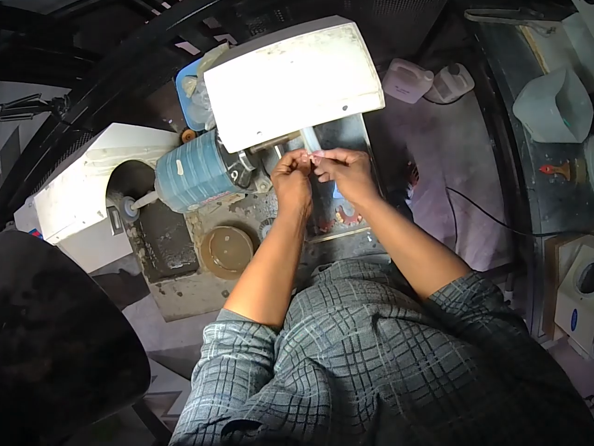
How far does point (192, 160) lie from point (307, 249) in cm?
33.1

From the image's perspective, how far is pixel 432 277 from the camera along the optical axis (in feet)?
1.254

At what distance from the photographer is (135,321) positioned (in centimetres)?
163.9

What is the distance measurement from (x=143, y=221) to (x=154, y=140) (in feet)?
0.826

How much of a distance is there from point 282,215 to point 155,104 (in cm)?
49.5

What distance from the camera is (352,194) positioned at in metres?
0.473

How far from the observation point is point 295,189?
19.12 inches

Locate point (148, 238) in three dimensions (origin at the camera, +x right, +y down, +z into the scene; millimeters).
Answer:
(-408, 33, 713)

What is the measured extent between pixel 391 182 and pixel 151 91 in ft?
3.339

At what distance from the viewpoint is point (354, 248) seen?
2.114 feet

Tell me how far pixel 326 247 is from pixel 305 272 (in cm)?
7.9

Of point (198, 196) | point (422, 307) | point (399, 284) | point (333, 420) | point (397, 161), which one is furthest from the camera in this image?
point (397, 161)

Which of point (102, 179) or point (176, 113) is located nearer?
point (102, 179)

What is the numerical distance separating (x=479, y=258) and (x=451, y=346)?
1293mm

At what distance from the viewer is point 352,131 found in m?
0.596

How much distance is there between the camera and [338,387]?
0.864ft

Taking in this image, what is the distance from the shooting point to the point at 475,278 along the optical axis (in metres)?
0.342

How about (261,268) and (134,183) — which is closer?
(261,268)

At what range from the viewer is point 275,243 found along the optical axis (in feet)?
1.478

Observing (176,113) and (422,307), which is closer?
(422,307)

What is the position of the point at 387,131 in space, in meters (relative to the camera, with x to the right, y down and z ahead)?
(0.422, -0.433, 1.244)

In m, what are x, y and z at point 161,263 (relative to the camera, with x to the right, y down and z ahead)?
(-0.375, 0.104, 0.721)

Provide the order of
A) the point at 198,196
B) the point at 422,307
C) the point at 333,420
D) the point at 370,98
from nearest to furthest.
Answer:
the point at 333,420 → the point at 370,98 → the point at 422,307 → the point at 198,196
